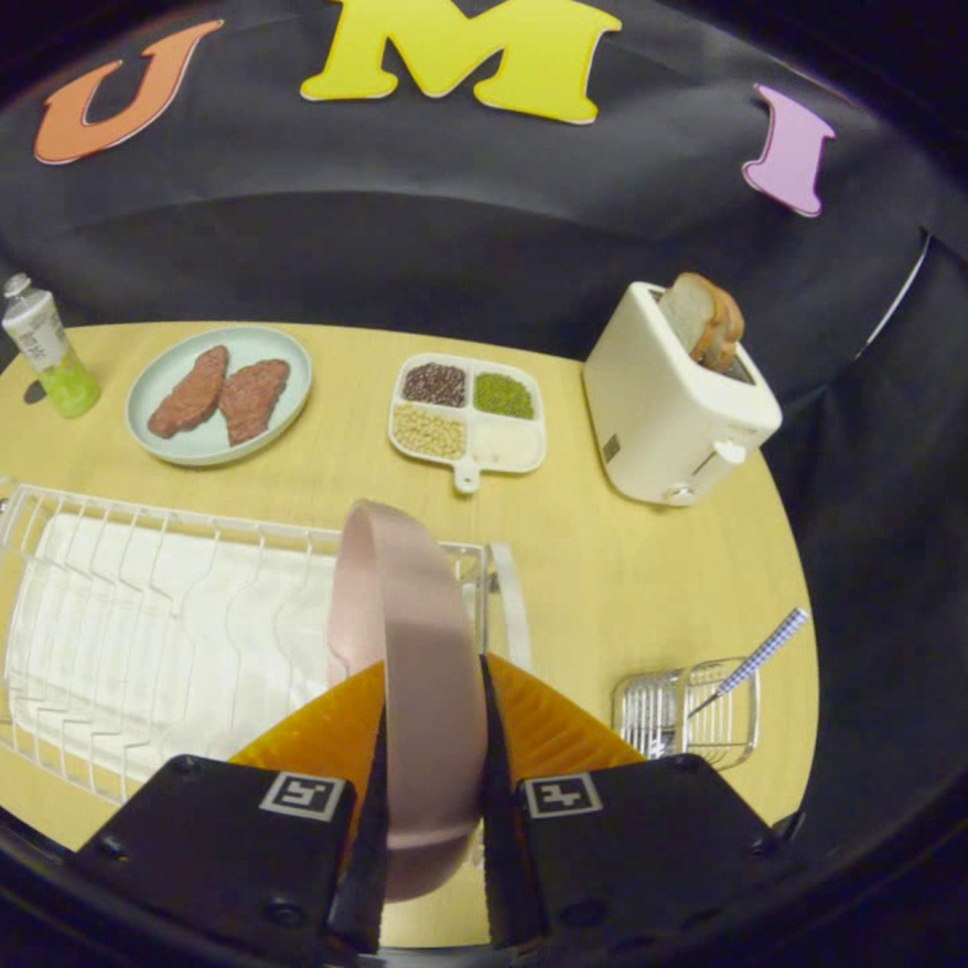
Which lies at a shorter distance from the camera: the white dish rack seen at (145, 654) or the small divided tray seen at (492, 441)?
The white dish rack is in front.

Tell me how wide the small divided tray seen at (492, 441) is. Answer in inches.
Something like 6.7 inches.

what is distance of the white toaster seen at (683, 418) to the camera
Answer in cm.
Roughly 32.8 centimeters.

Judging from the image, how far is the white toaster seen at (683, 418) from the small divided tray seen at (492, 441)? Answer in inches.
Straight line: 7.7 inches.

